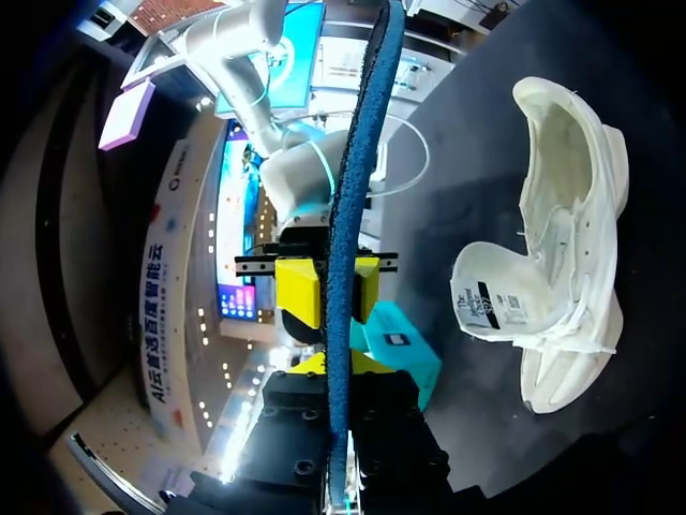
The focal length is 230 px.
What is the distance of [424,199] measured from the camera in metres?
0.546

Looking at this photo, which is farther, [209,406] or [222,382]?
[222,382]

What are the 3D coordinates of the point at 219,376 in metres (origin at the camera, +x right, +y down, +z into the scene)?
(-3.673, 3.404, 5.498)

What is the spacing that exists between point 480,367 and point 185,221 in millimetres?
5374

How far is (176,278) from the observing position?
4053 mm

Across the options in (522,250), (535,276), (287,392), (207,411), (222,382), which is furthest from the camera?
(222,382)

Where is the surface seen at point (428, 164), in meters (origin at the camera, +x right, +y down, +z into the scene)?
(0.225, -0.254, 0.518)

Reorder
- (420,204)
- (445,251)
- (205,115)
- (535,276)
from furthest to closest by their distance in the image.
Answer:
(205,115), (420,204), (445,251), (535,276)

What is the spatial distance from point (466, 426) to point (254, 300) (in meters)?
6.573

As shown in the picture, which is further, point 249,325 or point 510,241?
point 249,325

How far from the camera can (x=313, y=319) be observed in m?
0.092

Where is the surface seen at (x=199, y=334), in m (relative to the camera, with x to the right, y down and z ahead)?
(-3.751, 1.892, 4.967)

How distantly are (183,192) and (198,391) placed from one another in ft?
16.431

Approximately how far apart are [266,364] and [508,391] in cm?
711.2

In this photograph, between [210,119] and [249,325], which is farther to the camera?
[249,325]

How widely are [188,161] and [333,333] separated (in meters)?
5.808

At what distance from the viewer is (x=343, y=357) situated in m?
0.062

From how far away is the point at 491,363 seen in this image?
25.4 cm

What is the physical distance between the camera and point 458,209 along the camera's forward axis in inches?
15.31

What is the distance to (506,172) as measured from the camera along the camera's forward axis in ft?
0.806

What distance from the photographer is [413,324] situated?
56.5 cm

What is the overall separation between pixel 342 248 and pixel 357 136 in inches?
1.12

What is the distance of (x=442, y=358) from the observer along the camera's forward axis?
0.397 m
